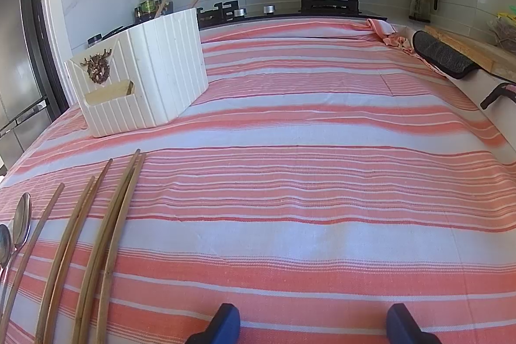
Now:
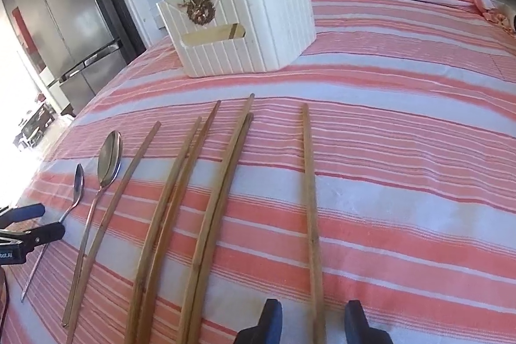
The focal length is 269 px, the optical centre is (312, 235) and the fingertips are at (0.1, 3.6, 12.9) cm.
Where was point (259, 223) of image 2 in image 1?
[128, 274]
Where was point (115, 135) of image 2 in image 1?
[26, 198]
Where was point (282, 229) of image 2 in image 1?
[147, 277]
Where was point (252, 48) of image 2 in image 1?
[141, 103]
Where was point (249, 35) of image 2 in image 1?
[138, 90]
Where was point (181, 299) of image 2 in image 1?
out of view
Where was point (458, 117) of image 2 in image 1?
[335, 140]
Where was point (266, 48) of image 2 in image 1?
[153, 102]
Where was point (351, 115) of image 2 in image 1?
[222, 157]
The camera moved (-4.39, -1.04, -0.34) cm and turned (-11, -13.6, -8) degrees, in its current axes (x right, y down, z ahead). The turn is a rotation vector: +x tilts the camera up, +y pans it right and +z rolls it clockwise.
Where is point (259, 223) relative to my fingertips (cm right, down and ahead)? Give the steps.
In image 1: (128, 274)
Lens distortion: too large to triangulate
Depth by eye ≈ 15.8 cm
Right of the camera = (x − centre x) × depth / focal length = (259 − 312) × 15.8 / 269 = -3.1 cm
Down from the camera = (y − centre y) × depth / focal length = (223 − 235) × 15.8 / 269 = -0.7 cm
From the fingertips = (right, down, depth) − fingertips = (-3.1, -0.7, 15.8) − (0.1, 3.6, 12.9) = (-3.2, -4.3, 2.9) cm
If I closed now, would that point be between the fingertips? no
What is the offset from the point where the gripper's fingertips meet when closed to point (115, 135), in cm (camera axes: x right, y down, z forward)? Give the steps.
In image 1: (26, 198)
Lens distortion: too large to triangulate
Depth by eye ≈ 21.3 cm
Right of the camera ≈ -20.7 cm
Down from the camera ≈ -10.5 cm
From the fingertips = (right, down, depth) − fingertips = (-20.7, -10.5, 21.3) − (0.1, 3.6, 12.9) = (-20.8, -14.1, 8.4) cm
If I closed now, would that point be between the fingertips? no
